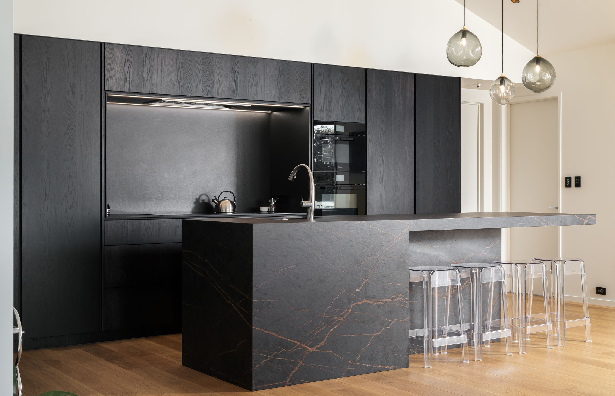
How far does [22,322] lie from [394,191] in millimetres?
3421

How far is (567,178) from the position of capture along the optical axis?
633 centimetres

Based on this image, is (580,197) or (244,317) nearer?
(244,317)

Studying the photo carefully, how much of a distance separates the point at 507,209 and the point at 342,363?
4.37 metres

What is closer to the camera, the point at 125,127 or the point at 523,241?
the point at 125,127

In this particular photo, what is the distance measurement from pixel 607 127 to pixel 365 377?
405cm

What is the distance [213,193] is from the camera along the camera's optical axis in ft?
18.1

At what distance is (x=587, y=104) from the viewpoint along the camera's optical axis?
6141mm

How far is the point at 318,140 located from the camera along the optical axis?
5.45m

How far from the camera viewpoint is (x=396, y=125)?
5820 mm

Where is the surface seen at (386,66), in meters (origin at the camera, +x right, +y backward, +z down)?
(0.77, -5.81, -1.30)

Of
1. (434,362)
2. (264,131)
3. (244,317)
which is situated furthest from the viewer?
(264,131)

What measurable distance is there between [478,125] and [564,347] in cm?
347

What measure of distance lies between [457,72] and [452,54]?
243 centimetres

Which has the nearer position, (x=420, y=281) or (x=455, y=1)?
(x=420, y=281)

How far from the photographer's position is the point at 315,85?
5.37 metres

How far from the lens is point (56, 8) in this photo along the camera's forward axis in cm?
428

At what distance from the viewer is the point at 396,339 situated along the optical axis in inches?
144

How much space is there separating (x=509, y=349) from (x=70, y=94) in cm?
364

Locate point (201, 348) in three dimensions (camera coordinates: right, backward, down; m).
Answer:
(-0.64, -3.59, 0.92)

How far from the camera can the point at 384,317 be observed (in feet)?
11.9

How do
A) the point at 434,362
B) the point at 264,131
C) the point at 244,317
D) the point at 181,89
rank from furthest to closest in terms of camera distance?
the point at 264,131, the point at 181,89, the point at 434,362, the point at 244,317

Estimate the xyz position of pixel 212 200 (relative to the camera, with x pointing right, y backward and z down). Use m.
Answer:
(-0.86, -5.38, 0.02)
